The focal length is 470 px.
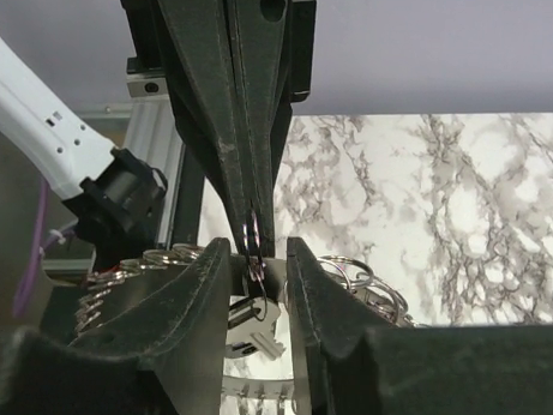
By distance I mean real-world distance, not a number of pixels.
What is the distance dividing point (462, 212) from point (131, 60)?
1.726 ft

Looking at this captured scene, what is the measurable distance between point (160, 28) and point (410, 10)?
1.899 feet

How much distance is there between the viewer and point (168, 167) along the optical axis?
680 mm

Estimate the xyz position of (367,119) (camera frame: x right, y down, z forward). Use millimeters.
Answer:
(144, -140, 739)

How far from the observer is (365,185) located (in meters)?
0.654

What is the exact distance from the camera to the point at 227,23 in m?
0.148

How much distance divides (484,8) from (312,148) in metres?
0.312

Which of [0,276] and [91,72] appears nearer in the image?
[0,276]

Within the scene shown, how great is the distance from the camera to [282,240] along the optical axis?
1.966 ft

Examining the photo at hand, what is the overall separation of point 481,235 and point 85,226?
1.550ft

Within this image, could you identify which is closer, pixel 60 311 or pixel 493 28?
pixel 60 311

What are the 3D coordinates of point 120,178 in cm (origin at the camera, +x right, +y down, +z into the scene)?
(-15.9, -3.0, 48.0)

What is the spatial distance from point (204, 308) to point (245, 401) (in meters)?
0.411

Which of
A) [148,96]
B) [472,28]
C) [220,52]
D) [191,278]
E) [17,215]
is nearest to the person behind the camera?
[191,278]

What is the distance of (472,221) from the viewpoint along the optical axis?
613 millimetres

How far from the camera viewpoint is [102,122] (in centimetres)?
74.6

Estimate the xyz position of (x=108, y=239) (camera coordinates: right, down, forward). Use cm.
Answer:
(-18.0, 3.4, 50.7)

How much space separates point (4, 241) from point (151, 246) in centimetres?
20.1

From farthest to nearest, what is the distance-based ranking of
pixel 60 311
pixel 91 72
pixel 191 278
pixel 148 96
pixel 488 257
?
pixel 91 72, pixel 488 257, pixel 60 311, pixel 148 96, pixel 191 278

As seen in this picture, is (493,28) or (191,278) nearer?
(191,278)

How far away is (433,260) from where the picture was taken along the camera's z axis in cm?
57.7

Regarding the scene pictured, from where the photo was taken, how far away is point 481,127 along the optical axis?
72.4 cm

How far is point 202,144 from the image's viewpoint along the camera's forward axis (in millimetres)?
177
